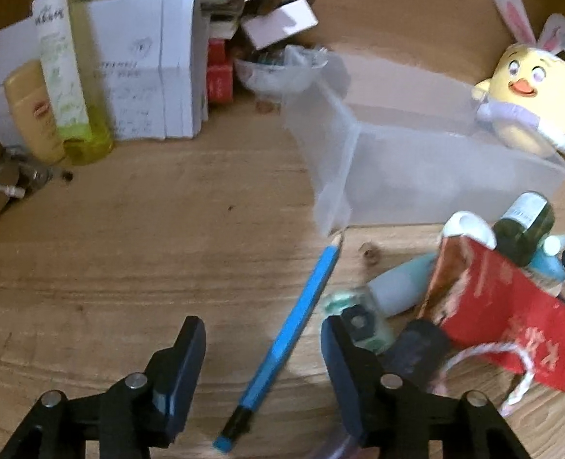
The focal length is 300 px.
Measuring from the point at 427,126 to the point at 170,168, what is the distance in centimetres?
28.8

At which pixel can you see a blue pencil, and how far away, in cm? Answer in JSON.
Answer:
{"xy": [288, 338], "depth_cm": 13.7}

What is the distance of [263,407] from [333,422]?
0.033 m

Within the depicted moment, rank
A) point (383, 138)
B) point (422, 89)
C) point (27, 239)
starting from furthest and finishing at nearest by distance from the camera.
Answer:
point (422, 89), point (27, 239), point (383, 138)

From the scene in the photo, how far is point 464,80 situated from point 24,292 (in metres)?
0.601

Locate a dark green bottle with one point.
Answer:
(524,226)

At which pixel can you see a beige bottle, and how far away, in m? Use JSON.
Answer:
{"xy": [33, 112], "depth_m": 0.171}

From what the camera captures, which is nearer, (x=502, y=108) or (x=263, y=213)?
(x=263, y=213)

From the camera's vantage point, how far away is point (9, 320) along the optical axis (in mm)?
118

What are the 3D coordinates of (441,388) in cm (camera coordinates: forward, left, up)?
(11.2, -7.6, -7.3)

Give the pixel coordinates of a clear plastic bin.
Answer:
(434, 163)

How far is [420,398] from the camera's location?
65mm

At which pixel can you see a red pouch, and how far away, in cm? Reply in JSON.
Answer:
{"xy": [507, 314], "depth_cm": 12.4}

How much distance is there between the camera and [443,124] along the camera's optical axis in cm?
31.5

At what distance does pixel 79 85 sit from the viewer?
17.5cm

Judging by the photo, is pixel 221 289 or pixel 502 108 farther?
pixel 502 108

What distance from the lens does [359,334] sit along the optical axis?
0.433 ft

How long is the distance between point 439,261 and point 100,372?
0.183 meters

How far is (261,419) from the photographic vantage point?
0.364 feet

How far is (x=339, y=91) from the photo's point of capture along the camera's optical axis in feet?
0.902

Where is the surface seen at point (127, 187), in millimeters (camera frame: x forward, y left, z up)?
(204, 117, 34)

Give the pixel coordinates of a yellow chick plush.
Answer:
(532, 95)

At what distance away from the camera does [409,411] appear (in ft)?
0.200
